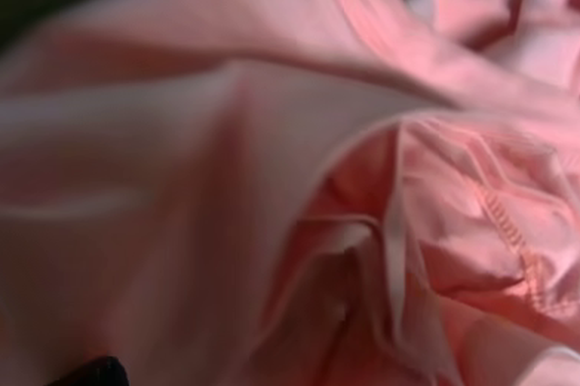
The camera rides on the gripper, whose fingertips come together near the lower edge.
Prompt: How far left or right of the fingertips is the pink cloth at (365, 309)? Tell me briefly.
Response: Close to 0.6 centimetres to the right.

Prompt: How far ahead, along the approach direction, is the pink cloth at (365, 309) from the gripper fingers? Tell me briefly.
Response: The pink cloth at (365, 309): 3.3 centimetres.

